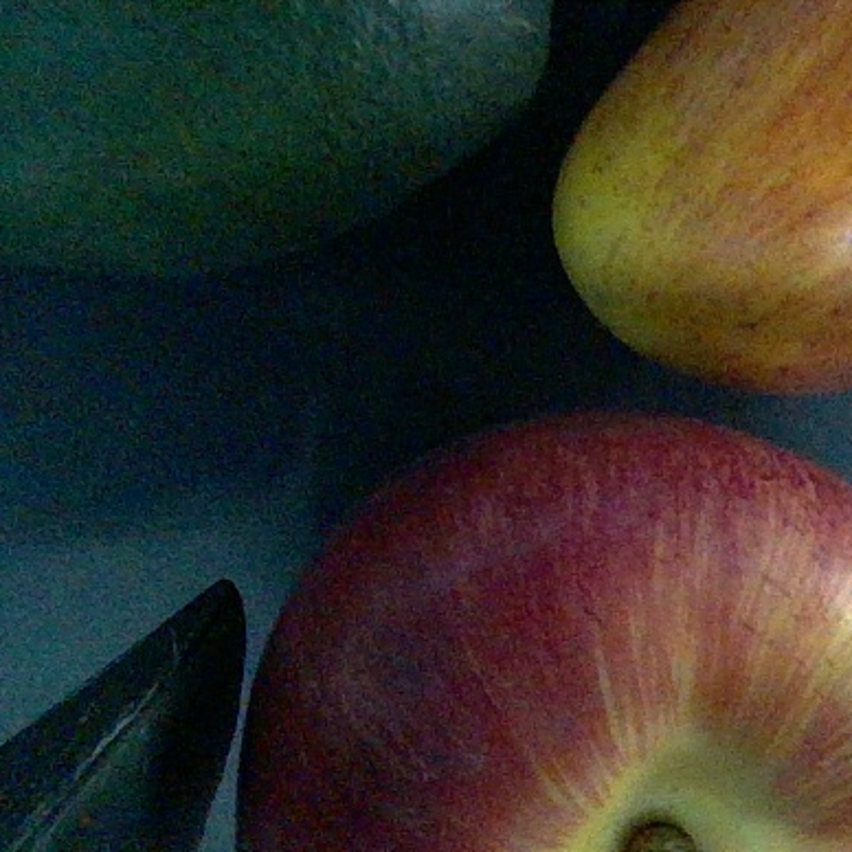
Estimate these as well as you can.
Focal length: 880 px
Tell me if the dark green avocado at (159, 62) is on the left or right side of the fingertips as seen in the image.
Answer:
left
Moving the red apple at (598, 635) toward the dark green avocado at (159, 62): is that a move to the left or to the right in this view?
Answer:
left
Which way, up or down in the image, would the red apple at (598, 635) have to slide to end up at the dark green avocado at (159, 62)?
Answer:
up
